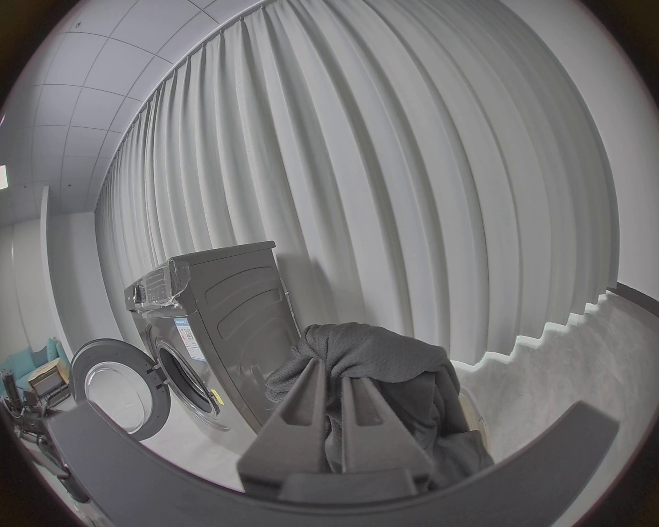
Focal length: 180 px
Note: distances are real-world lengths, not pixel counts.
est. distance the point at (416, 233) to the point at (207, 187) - 45 inches
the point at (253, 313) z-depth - 20 inches
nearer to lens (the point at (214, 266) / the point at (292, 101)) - the point at (214, 266)
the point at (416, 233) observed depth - 26 inches
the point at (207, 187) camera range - 34 inches
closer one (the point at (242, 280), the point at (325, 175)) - the point at (242, 280)
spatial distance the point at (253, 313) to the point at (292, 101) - 38 inches
